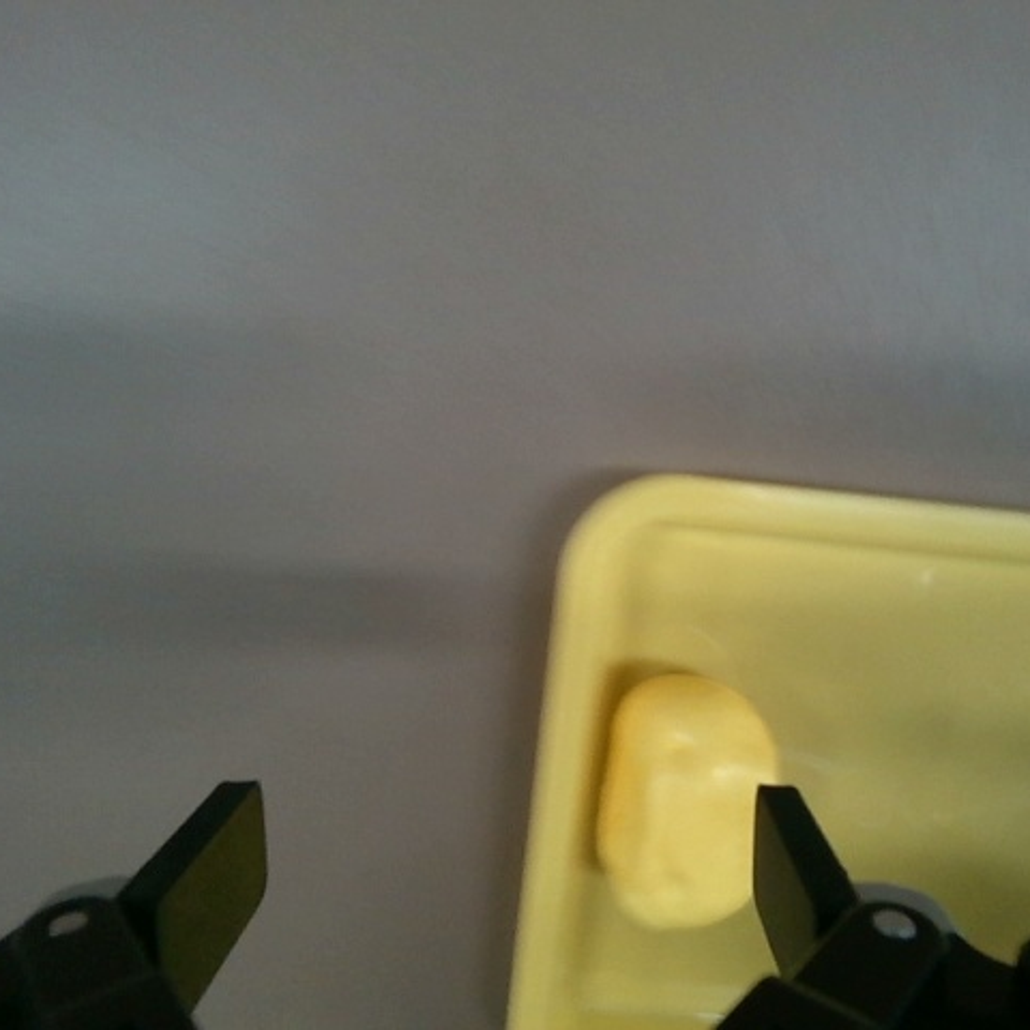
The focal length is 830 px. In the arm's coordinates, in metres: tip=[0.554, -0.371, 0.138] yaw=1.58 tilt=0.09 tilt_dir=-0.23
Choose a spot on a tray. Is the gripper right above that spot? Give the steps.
Tray: at (996, 696)
Where the gripper would land: (540, 637)
Offset right in the picture ≈ 0.162 m
Offset up in the picture ≈ -0.024 m
Picture right, in the arm's axes = (cos(yaw), sin(yaw)) = (cos(1.58), sin(1.58)) = (-0.009, 1.000)
Picture up, in the arm's axes = (-sin(yaw), cos(yaw)) = (-1.000, -0.009)
Move = offset right * picture right + offset up * picture up = 0.162 * (-0.009, 1.000) + (-0.024) * (-1.000, -0.009) = (0.023, 0.162) m
Target = tip + move = (0.554, -0.371) + (0.023, 0.162) = (0.577, -0.209) m
Length of the move = sqrt(0.023^2 + 0.162^2) = 0.164 m
Lined up (within 0.02 m)? 0.164 >= 0.02, so no
